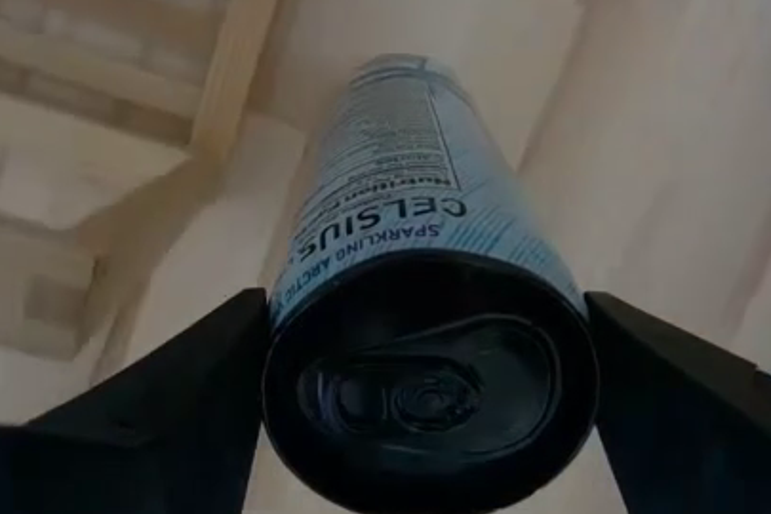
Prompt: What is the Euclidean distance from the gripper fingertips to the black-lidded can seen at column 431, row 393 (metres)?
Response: 0.013

